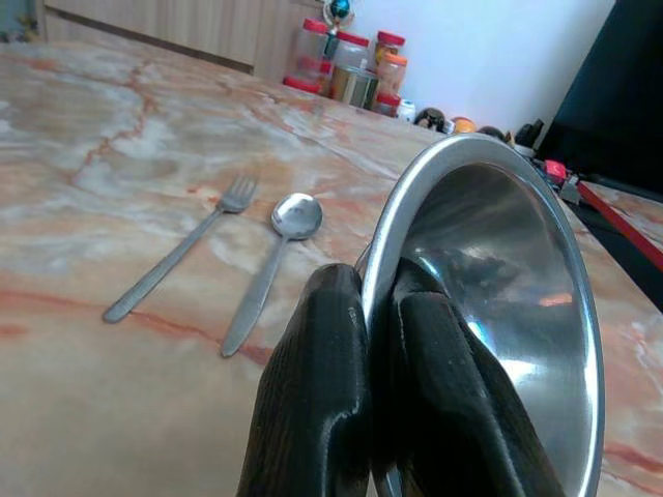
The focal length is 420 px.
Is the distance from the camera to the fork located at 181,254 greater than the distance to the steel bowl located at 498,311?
yes
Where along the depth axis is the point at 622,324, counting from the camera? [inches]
14.1in
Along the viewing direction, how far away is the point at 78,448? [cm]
15.5cm
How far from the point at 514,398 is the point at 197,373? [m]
0.168m
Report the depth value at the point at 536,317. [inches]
6.3in
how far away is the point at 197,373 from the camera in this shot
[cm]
19.9cm
